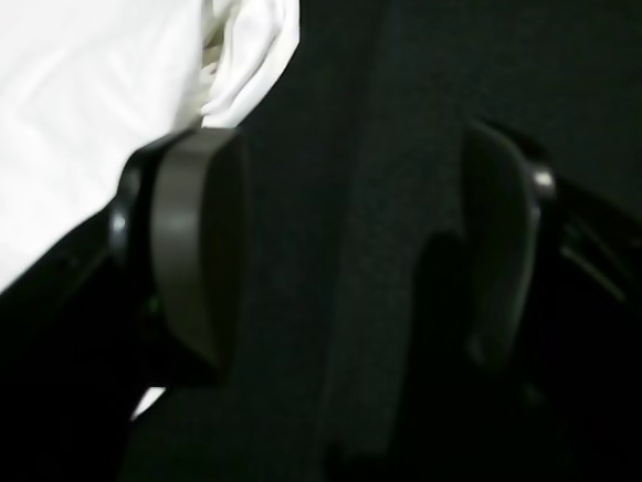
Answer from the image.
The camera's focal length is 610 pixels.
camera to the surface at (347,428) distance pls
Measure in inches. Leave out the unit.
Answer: 9
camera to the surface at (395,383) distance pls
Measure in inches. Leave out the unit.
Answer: 9
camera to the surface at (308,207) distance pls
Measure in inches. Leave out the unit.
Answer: 11
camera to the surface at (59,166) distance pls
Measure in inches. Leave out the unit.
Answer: 13
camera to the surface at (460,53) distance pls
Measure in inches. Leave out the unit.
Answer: 10
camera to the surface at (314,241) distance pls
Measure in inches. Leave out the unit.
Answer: 10
